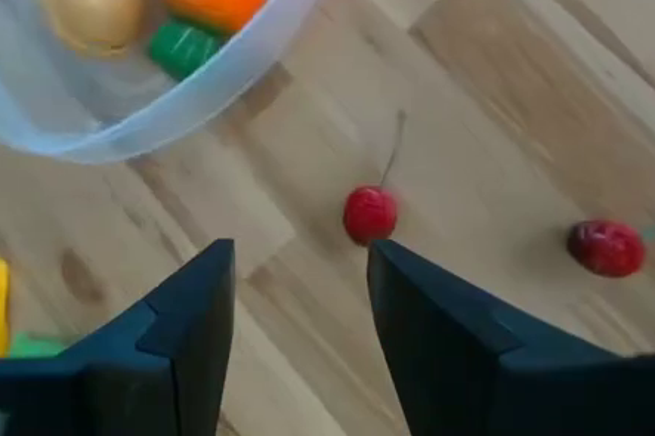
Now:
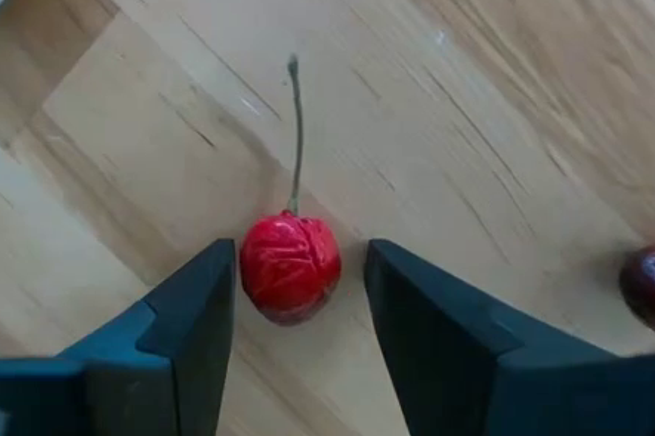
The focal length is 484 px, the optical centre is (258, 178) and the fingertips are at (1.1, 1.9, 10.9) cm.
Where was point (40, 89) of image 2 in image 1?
[246, 118]
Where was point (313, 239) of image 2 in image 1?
[386, 203]
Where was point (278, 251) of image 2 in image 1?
[366, 202]
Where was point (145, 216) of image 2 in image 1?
[295, 186]
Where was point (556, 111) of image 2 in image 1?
[533, 141]
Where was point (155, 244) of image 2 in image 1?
[299, 201]
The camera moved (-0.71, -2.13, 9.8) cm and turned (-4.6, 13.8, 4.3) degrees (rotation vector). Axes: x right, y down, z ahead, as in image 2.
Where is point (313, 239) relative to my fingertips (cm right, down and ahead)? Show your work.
Match in image 1: (386, 203)
Lens distortion: small
Without the rotation = (386, 203) rotated by (4.6, -13.8, -4.3) degrees = (267, 159)
Disparity in y = 159 - 239 = -80 px
Pixels from centre = 159 - 178 = -19 px
Depth = (focal length * move down - pixels from centre * move ahead) / disparity = (484 * (-2.13) - (-19) * 9.8) / (-80) = (-1030.92 - (-186.2)) / (-80) = -844.72 / (-80) = 10.6 cm
Right of the camera = (x - centre x) * depth / focal length = (313 - 258) * 10.6 / 484 = 1.2 cm
Down from the camera = (y - centre y) * depth / focal length = (239 - 178) * 10.6 / 484 = 1.3 cm
Offset = (right, down, depth) - fingertips = (1.2, 1.3, 10.6) - (1.1, 1.9, 10.9) = (0.1, -0.6, -0.3) cm
Is that point where the fingertips would close? yes
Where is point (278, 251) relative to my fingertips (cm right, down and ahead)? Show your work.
Match in image 1: (366, 202)
Lens distortion: small
Without the rotation = (366, 202) rotated by (4.6, -13.8, -4.3) degrees = (248, 159)
Disparity in y = 159 - 251 = -92 px
Pixels from centre = 159 - 178 = -19 px
Depth = (focal length * move down - pixels from centre * move ahead) / disparity = (484 * (-2.13) - (-19) * 9.8) / (-92) = (-1030.92 - (-186.2)) / (-92) = -844.72 / (-92) = 9.2 cm
Right of the camera = (x - centre x) * depth / focal length = (278 - 258) * 9.2 / 484 = 0.4 cm
Down from the camera = (y - centre y) * depth / focal length = (251 - 178) * 9.2 / 484 = 1.4 cm
Offset = (right, down, depth) - fingertips = (0.4, 1.4, 9.2) - (1.1, 1.9, 10.9) = (-0.7, -0.5, -1.7) cm
Is that point where the fingertips would close? maybe
